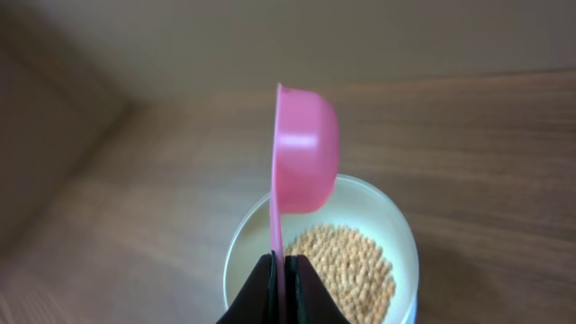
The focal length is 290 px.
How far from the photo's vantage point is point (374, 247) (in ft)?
0.937

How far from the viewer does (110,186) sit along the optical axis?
2.102 ft

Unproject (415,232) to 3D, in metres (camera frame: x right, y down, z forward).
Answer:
(0.144, 0.079, 0.321)

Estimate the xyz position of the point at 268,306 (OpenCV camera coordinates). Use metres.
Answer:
(-0.004, 0.034, 0.069)

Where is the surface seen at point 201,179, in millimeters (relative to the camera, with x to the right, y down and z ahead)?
(-151, 33, 527)

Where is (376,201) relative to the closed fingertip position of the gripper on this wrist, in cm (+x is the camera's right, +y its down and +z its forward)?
(8.2, 0.0, 16.4)

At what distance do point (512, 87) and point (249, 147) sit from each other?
0.396m

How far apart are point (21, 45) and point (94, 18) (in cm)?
21.9

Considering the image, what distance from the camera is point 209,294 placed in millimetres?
380

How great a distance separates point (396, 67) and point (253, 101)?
0.286 meters

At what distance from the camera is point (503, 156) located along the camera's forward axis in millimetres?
331

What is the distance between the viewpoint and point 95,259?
51.6 centimetres

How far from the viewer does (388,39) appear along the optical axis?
41.9 cm

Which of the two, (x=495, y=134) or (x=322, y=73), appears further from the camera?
(x=322, y=73)

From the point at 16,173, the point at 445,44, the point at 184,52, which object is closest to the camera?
the point at 445,44

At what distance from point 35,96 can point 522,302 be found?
973 millimetres

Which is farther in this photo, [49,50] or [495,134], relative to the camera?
[49,50]

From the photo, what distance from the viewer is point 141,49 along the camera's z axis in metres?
0.656

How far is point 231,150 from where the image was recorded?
1.771 ft

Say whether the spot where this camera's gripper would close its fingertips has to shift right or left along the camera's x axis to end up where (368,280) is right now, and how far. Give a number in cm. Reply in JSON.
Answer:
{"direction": "right", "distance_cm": 7.7}

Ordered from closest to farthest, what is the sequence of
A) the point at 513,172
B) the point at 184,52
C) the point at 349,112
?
the point at 513,172 < the point at 349,112 < the point at 184,52

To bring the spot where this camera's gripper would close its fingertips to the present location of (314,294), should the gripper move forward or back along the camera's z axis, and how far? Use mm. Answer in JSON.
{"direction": "back", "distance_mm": 29}

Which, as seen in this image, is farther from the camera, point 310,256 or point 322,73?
point 322,73

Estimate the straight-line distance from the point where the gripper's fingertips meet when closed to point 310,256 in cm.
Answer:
21.7

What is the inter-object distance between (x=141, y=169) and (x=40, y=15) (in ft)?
1.524

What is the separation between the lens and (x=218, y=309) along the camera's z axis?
0.363 metres
